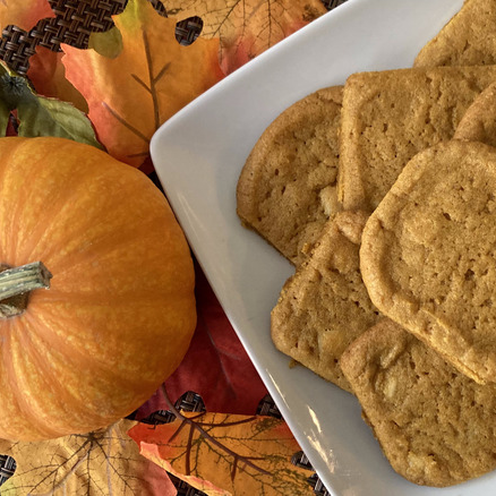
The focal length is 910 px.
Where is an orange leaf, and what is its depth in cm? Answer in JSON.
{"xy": [53, 77], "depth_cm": 32.2}
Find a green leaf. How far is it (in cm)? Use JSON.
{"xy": [54, 120], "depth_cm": 30.8}
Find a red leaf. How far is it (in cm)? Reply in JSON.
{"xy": [213, 364], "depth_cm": 32.6}
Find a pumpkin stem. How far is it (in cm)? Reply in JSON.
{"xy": [7, 289], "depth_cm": 25.1}
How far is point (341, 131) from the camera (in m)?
0.298
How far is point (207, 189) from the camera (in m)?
0.305
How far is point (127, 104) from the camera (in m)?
0.305
